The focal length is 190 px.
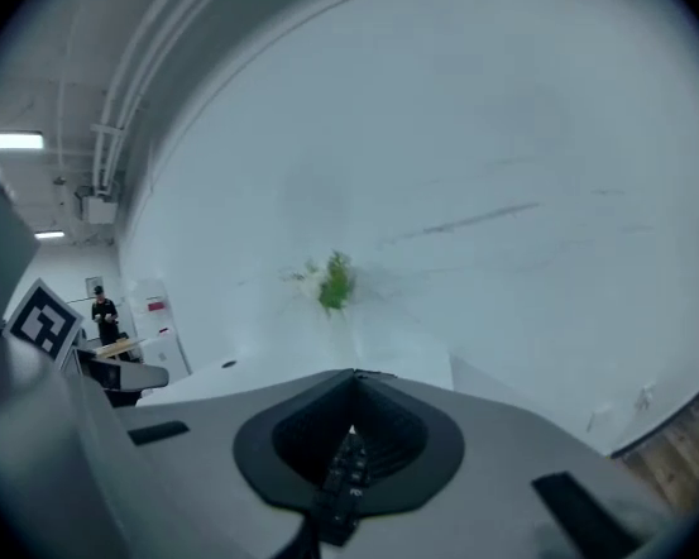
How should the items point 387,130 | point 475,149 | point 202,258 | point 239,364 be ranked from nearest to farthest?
point 475,149, point 387,130, point 239,364, point 202,258

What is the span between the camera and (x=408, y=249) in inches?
18.25

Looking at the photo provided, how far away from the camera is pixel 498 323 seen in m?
0.398

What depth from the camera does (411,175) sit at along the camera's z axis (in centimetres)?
43.0

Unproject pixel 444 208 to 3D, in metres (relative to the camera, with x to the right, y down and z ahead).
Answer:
(0.229, -0.172, 0.414)

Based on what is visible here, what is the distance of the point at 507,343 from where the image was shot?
0.392 meters

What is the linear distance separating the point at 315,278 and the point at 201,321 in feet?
3.315

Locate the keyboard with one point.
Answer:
(343, 474)

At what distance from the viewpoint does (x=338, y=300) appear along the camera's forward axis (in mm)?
461

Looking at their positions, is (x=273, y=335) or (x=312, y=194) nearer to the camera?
(x=312, y=194)

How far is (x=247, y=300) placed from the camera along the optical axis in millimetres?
743

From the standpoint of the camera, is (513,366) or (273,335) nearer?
(513,366)

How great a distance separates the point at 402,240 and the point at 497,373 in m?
0.446

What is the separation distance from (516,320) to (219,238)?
112.9 centimetres

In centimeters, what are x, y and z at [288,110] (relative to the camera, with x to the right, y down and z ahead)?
(-22.3, -60.8, 53.4)

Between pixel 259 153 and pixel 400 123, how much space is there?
52.3 centimetres

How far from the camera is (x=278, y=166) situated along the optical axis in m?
0.583

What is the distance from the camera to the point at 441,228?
42.4cm
